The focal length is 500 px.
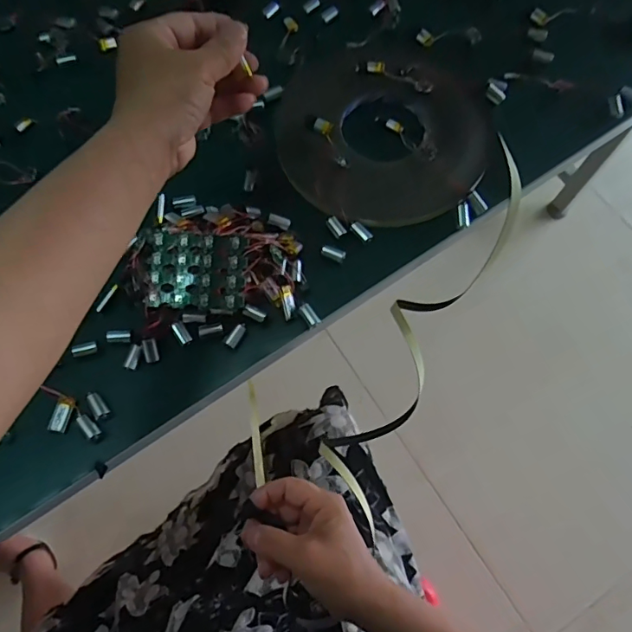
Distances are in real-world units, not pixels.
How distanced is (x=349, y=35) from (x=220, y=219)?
244mm

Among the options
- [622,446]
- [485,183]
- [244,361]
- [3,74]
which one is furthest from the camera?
[622,446]

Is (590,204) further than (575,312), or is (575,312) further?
(575,312)

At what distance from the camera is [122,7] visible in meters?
0.506

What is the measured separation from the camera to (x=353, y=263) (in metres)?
0.410

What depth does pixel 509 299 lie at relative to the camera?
1.388 m

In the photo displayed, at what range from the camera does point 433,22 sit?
0.493 meters

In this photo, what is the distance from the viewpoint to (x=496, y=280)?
139.7 centimetres

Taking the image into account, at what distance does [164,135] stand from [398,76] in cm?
27.3

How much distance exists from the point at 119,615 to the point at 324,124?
0.616 meters

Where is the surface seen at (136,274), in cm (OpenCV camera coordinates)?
(-13.7, -3.2, 37.9)

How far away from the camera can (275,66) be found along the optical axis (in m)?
0.476

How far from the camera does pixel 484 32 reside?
48.6 cm

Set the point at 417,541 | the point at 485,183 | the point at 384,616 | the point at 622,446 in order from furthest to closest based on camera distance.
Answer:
the point at 622,446 > the point at 417,541 > the point at 485,183 > the point at 384,616

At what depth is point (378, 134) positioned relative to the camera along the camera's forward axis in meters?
0.449

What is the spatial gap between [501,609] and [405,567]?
547 millimetres

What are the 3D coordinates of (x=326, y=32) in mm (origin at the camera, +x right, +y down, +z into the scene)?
(11, -282, 493)

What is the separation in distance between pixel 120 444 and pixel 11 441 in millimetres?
75

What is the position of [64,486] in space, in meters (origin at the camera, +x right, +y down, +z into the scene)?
(-0.178, 0.121, 0.352)

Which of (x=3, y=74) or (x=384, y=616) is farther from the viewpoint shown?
(x=3, y=74)

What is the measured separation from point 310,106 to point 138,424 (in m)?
0.309

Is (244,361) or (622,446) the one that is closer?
(244,361)

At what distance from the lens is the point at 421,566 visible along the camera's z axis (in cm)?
103.7
